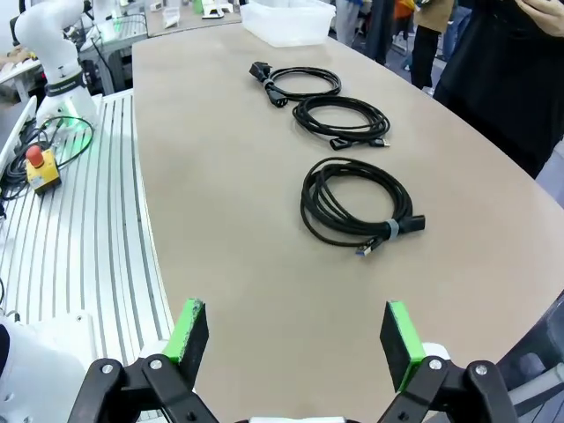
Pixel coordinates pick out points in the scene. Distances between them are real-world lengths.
point (480, 304) to point (47, 310) dist: 61.5cm
point (159, 20) depth (from camera): 179.8cm
point (470, 184) distance to camera: 42.1cm
closer one (point (47, 310), point (34, 341)): point (34, 341)
point (445, 182) → point (470, 184) length: 4.6cm
